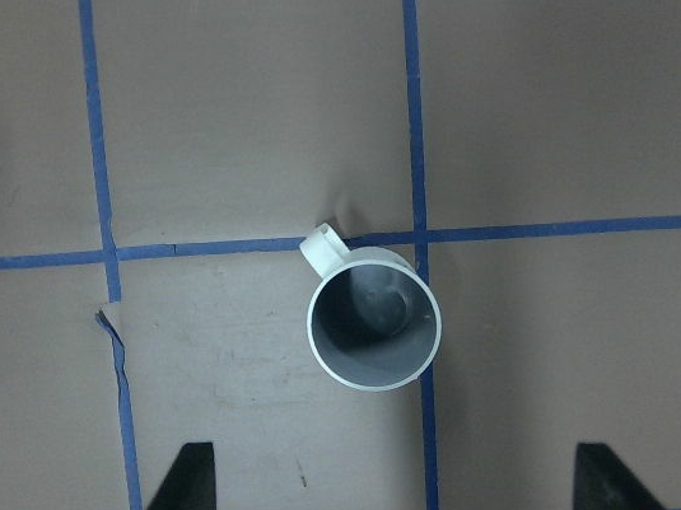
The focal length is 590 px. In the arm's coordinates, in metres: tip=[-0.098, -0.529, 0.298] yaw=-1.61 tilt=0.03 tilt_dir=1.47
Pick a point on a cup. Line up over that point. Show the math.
Cup: at (373, 313)
Where the gripper would land: (370, 279)
Error right in the picture ≈ 0.002 m
Error up in the picture ≈ -0.027 m
Picture right, in the arm's axes = (cos(yaw), sin(yaw)) = (cos(-1.61), sin(-1.61)) = (-0.039, -0.999)
Picture up, in the arm's axes = (-sin(yaw), cos(yaw)) = (0.999, -0.039)
Move = error right * picture right + error up * picture up = 0.002 * (-0.039, -0.999) + (-0.027) * (0.999, -0.039) = (-0.027, -0.001) m
Target = tip + move = (-0.098, -0.529) + (-0.027, -0.001) = (-0.125, -0.530) m
Length of the move = sqrt((-0.027)^2 + (-0.001)^2) = 0.027 m
Lined up to begin with (within 0.02 m)? 0.027 >= 0.02, so no
